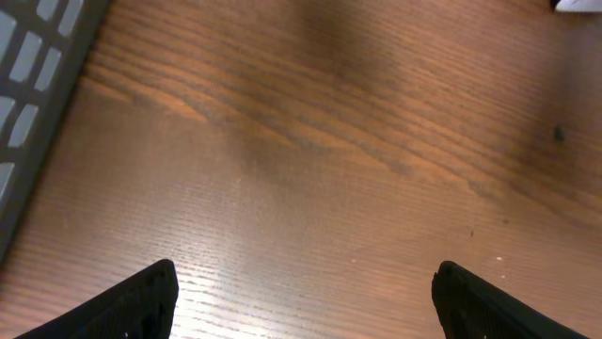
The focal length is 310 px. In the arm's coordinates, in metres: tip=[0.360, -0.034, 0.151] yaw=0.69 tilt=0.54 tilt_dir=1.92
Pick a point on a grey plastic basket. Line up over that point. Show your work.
Grey plastic basket: at (47, 26)
Where the gripper would land: (265, 219)
Offset right in the picture ≈ -0.125 m
Offset up in the picture ≈ 0.115 m
Picture right, in the arm's axes = (cos(yaw), sin(yaw)) = (cos(0.69), sin(0.69)) = (0.771, 0.637)
Picture up, in the arm's axes = (-sin(yaw), cos(yaw)) = (-0.637, 0.771)
Move = offset right × picture right + offset up × picture up = -0.125 × (0.771, 0.637) + 0.115 × (-0.637, 0.771) = (-0.170, 0.009) m
Goal = tip + move = (0.360, -0.034) + (-0.170, 0.009) = (0.190, -0.025) m
Length of the move = √((-0.170)² + 0.009²) = 0.170 m
Lined up before moving (within 0.02 m)? 0.170 ≥ 0.02, so no
